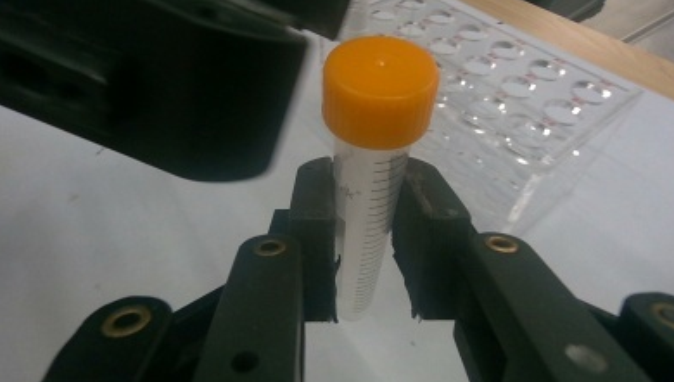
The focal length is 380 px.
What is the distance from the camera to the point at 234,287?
63 mm

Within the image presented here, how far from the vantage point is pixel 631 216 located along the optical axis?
0.22m

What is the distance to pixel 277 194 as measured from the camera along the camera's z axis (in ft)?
0.75

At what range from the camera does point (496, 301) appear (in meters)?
0.06

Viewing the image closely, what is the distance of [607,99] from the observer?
0.570 ft

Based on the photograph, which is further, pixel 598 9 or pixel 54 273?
pixel 598 9

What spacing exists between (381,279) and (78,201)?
0.19 meters

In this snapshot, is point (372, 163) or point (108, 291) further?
point (108, 291)

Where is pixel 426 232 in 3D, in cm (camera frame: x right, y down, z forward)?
(1.8, 0.8, 7.6)

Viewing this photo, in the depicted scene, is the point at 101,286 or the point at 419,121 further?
the point at 101,286

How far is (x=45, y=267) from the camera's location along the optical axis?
198 millimetres

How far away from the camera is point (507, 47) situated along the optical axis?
205mm

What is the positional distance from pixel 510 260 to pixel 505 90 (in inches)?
5.36

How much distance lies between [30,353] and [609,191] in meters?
0.32

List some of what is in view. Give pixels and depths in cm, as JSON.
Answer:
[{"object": "orange cap", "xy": [381, 99], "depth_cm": 5.5}]

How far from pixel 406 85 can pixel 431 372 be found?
0.15 m

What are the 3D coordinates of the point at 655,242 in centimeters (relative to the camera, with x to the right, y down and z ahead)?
(17.7, 2.9, 20.6)

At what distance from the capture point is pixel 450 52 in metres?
0.20
